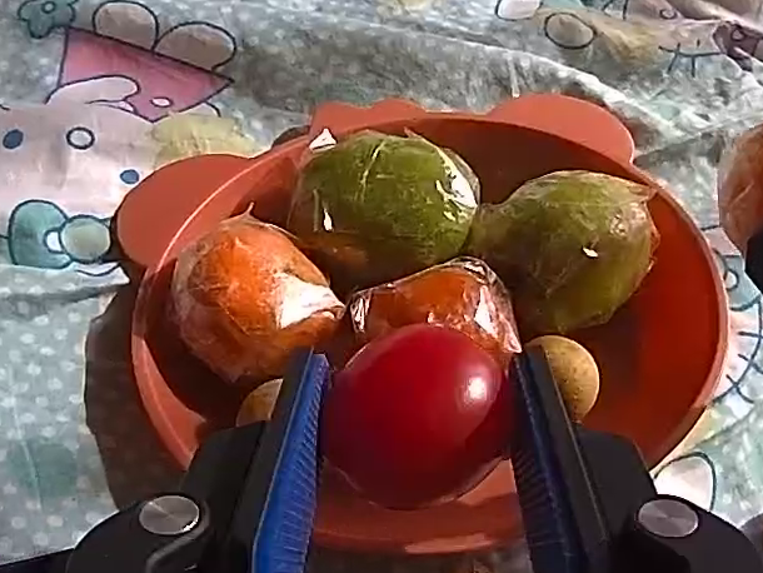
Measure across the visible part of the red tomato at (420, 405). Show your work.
Actual size: about 2.8 cm
Edges: (413, 508), (426, 323)
Apparent size = sqrt((426 - 413)^2 + (508 - 323)^2) = 185 px
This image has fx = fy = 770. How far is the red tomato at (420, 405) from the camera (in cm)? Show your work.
Distance from the camera = focal length * actual size / apparent size = 770 * 2.8 / 185 = 11.7 cm
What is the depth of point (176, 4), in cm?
24.4
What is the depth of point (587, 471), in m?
0.088
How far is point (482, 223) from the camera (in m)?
0.206
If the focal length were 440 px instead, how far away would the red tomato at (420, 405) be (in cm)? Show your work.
Distance from the camera = focal length * actual size / apparent size = 440 * 2.8 / 185 = 6.7 cm
